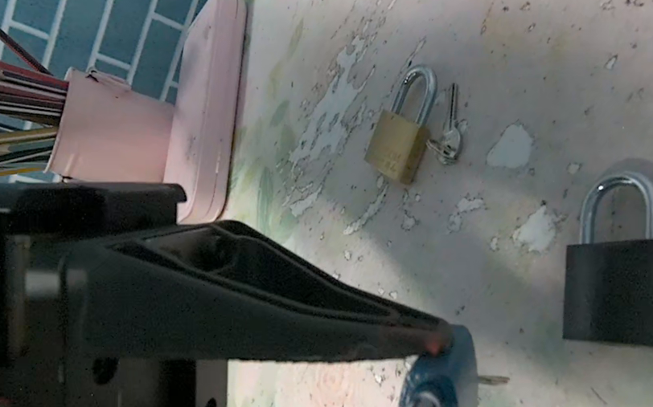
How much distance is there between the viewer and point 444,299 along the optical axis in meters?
0.221

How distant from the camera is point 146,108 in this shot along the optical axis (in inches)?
20.96

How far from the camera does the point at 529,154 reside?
7.86 inches

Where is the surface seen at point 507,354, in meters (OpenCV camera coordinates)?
(0.066, 0.051, 0.189)

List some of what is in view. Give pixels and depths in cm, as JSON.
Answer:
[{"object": "brass padlock", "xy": [400, 141], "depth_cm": 25.7}, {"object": "black padlock", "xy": [621, 290], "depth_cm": 14.7}]

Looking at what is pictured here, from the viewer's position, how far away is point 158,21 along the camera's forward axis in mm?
663

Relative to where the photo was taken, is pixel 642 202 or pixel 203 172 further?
pixel 203 172

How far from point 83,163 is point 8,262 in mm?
409

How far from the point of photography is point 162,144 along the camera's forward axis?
0.532m

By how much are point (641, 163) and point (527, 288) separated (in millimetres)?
56

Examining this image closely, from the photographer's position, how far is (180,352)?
0.394 feet

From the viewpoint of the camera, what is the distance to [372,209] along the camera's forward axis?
27.9 centimetres

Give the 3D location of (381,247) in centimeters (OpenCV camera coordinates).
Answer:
(2.9, 2.1, 26.6)

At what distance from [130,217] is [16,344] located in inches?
1.47

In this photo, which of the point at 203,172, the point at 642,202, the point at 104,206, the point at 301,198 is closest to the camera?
the point at 104,206

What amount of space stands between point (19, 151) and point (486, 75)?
0.410 meters

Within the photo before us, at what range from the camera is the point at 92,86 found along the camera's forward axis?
0.509 m

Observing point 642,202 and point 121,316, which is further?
point 642,202
